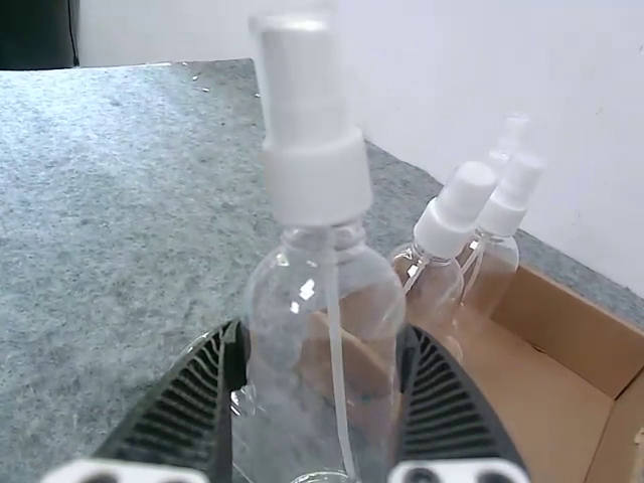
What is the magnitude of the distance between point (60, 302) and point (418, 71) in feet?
1.342

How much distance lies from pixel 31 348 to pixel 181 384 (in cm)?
18.5

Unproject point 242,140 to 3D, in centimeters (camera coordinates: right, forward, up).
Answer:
(-7.6, 45.7, 9.8)

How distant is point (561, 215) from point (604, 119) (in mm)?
97

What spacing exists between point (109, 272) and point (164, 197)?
88 millimetres

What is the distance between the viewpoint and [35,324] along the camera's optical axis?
250 mm

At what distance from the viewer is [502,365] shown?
285 millimetres

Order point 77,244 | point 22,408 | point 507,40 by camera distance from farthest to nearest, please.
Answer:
point 507,40, point 77,244, point 22,408

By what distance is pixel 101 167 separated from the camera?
0.375 metres

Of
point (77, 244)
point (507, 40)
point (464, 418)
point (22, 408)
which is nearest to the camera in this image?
point (464, 418)

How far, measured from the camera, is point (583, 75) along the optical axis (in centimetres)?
39.3

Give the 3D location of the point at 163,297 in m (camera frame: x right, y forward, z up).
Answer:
(-0.094, 0.280, -0.036)

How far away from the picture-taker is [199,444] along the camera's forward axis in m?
0.084

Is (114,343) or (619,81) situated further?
(619,81)

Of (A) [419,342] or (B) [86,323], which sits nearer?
(A) [419,342]

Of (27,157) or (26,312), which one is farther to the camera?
(27,157)

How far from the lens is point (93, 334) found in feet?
0.824

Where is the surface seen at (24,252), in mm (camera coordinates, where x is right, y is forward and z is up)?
(-186, 291, -9)

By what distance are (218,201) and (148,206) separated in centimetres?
5.3

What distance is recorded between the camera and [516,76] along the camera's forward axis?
16.92 inches

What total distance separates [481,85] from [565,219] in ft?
0.510

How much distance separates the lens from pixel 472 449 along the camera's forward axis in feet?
0.264

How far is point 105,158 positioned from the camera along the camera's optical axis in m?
0.387
